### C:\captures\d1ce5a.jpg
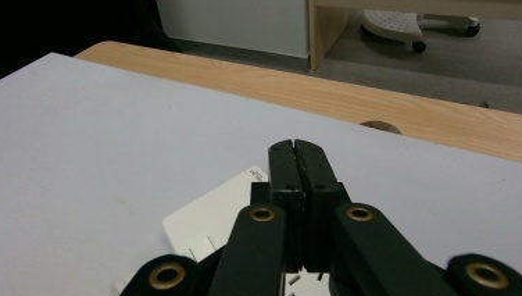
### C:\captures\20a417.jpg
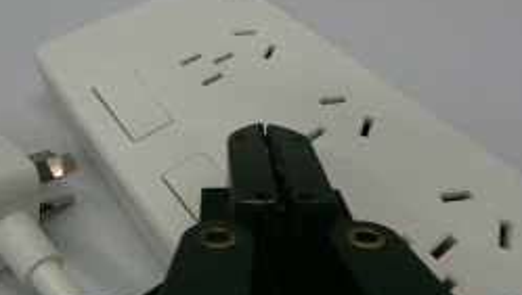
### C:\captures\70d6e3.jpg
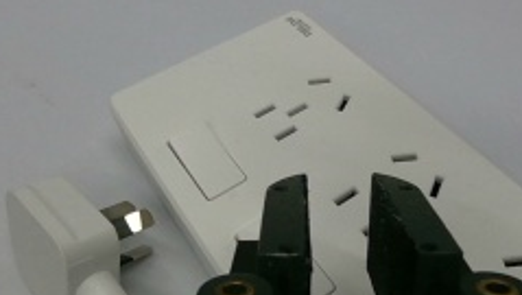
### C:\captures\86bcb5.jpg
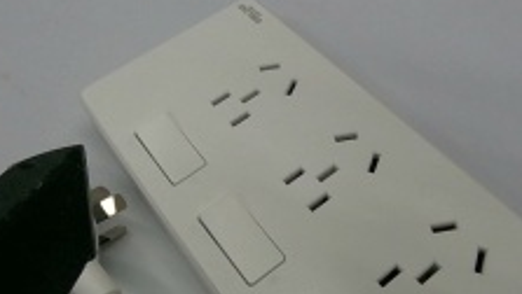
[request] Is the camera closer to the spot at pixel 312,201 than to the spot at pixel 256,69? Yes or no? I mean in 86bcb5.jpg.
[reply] Yes.
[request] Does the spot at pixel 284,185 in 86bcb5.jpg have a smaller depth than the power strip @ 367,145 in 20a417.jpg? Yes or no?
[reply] No.
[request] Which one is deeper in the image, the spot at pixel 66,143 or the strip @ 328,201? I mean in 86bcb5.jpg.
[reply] The spot at pixel 66,143.
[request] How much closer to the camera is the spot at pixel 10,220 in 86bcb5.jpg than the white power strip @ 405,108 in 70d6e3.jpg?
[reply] 8.4 centimetres.
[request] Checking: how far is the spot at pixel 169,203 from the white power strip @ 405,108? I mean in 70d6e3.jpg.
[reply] 8.2 centimetres.
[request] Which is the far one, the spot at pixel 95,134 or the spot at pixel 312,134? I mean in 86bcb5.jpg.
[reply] The spot at pixel 95,134.
